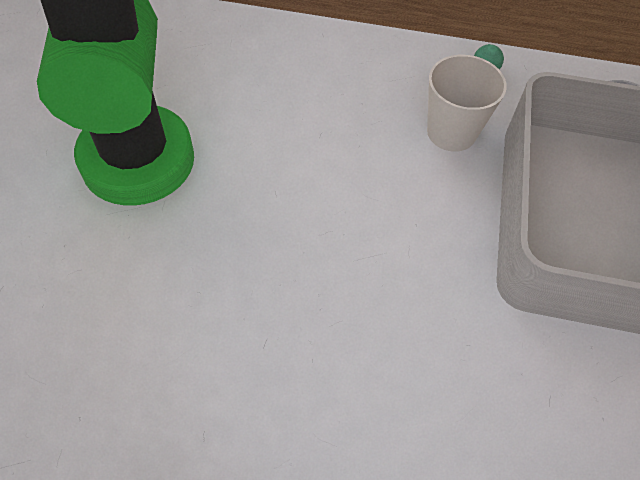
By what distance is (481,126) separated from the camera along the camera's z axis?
28.15 inches

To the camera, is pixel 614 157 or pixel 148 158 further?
pixel 614 157

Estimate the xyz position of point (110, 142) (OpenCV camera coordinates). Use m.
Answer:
(-0.221, -0.103, 0.642)

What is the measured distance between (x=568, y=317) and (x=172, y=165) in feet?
1.50

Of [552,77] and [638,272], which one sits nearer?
[638,272]

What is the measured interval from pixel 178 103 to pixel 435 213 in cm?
35.6

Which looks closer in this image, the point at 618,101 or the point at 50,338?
the point at 50,338

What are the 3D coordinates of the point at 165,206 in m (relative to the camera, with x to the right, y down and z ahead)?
(-0.177, -0.038, 0.697)

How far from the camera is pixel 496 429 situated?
0.57 m

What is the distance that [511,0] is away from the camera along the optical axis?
203.5 cm

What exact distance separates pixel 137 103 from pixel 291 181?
21.0cm

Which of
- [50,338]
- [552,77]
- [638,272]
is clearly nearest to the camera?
[50,338]

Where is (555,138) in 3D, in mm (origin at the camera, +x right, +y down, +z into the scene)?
(296, -128, 766)

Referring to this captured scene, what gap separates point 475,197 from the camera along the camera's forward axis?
2.352 ft

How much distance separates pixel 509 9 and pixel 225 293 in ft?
5.75

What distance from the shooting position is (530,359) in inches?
24.10

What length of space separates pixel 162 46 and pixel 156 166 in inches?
9.54

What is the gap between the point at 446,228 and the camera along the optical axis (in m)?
0.69

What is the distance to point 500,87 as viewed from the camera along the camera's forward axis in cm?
70.4

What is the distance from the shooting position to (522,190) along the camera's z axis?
61.8 centimetres

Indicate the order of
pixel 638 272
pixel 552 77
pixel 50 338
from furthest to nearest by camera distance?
pixel 552 77 > pixel 638 272 > pixel 50 338

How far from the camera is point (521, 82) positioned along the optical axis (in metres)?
0.82

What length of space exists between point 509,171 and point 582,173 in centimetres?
10.7
